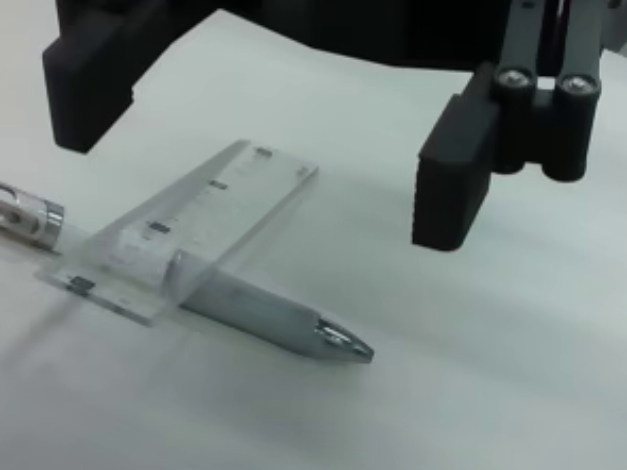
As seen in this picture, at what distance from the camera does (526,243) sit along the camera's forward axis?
1.458 feet

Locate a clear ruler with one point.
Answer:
[181, 232]

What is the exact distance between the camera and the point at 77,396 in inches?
11.42

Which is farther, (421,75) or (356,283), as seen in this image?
(421,75)

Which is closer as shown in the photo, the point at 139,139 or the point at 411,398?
the point at 411,398

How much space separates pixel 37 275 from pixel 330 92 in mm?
216

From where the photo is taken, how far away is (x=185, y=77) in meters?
0.482

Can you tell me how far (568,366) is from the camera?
37.6 cm

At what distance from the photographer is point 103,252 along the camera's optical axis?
33.7cm

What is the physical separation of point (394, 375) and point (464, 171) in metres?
0.141

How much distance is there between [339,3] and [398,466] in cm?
11.5

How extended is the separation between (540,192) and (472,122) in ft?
0.921

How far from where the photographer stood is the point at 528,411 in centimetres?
34.6

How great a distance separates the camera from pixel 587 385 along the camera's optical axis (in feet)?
1.213

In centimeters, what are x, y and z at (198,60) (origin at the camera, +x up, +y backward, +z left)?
(6.8, -50.2, 4.5)

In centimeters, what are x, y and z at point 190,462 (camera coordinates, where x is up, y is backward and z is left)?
(-5.0, -28.2, 2.7)

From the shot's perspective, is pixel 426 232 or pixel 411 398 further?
pixel 411 398

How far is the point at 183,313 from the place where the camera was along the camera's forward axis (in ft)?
1.093
